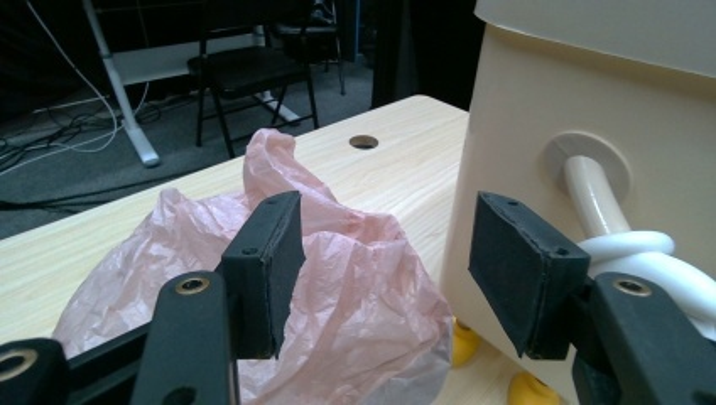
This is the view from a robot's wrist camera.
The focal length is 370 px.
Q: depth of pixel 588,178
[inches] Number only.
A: 5.5
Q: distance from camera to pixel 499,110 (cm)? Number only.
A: 16.6
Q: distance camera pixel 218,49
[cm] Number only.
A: 171.8
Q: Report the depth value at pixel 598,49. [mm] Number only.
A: 127
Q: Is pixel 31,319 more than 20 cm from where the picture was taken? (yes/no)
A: yes
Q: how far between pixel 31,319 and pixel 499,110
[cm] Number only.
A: 42.8
